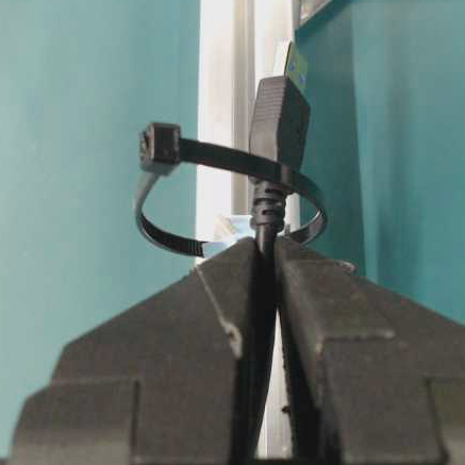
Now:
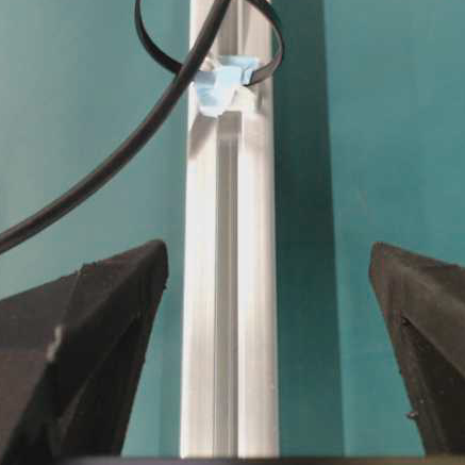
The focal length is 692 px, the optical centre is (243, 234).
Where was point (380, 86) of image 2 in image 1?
[428, 233]
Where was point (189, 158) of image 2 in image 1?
hidden
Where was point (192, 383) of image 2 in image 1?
out of view
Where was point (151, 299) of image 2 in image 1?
on the gripper
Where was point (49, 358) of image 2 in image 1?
on the gripper
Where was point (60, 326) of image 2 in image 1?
on the gripper
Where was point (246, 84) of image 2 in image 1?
hidden
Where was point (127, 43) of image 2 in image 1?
[117, 174]
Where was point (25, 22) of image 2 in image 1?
out of view
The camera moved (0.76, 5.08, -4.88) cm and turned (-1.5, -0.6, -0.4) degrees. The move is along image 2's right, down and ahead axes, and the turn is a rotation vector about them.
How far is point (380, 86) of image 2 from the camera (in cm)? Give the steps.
Same point in image 1: (428, 233)
Lens distortion: small
Without the rotation = (428, 233) rotated by (1.5, 0.6, 0.4) degrees = (436, 216)
Disparity in y = 216 - 86 = 130 px
Pixels from centre = 216 - 234 = -18 px
Depth = (focal length · move down - pixels from centre · move ahead) / disparity = (692 · 5.08 - (-18) · (-4.88)) / 130 = (3515.36 - 87.84) / 130 = 3427.52 / 130 = 26.4 cm
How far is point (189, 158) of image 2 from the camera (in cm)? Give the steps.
Same point in image 1: hidden, so can't triangulate
Depth ≈ 23.5 cm
